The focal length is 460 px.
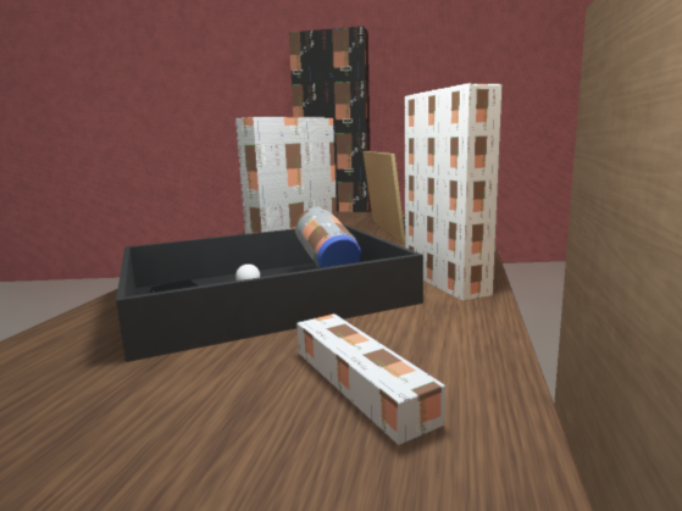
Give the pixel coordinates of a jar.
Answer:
[326,239]

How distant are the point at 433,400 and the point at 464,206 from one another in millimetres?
346

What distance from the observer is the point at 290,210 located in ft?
3.275

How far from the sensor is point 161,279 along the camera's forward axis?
2.653 ft

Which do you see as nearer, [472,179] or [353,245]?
[472,179]

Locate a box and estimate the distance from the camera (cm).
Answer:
(284, 170), 97.0 cm

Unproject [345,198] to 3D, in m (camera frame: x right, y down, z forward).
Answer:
(0.028, -0.316, 2.496)

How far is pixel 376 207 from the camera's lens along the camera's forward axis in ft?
4.220

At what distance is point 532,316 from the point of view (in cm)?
251.8

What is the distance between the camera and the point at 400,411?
0.363 m

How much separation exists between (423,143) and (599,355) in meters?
0.745

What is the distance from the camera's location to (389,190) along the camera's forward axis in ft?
3.572

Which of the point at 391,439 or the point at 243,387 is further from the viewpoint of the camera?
the point at 243,387

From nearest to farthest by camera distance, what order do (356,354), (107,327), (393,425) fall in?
(393,425) < (356,354) < (107,327)

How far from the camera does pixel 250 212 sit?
0.970 meters

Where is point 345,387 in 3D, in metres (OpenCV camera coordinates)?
(0.005, 0.125, 0.438)

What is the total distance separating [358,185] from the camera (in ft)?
8.081

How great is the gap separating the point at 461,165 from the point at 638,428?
0.642m

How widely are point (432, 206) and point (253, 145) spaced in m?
0.399
